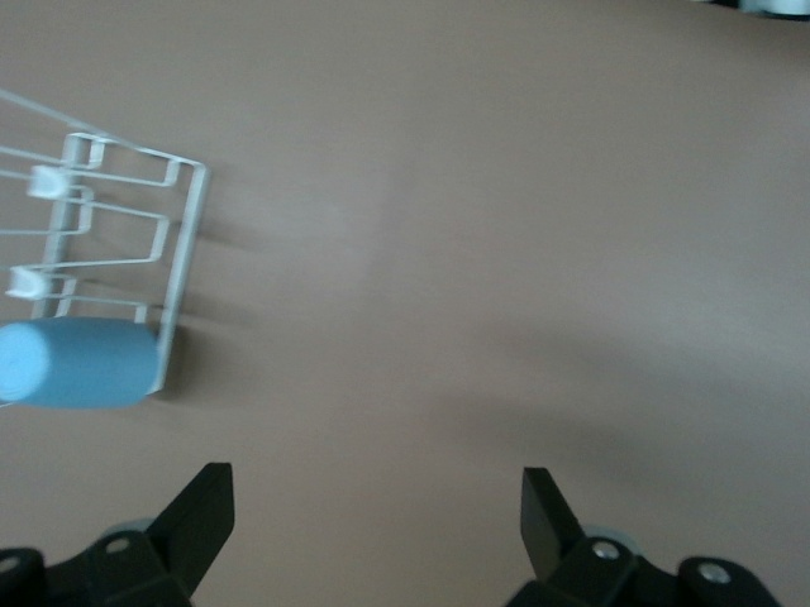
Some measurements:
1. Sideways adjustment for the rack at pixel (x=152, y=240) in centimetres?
23.8 left
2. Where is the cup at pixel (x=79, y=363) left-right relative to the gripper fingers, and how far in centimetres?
22.4 left
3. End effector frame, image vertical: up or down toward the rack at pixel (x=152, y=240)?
up
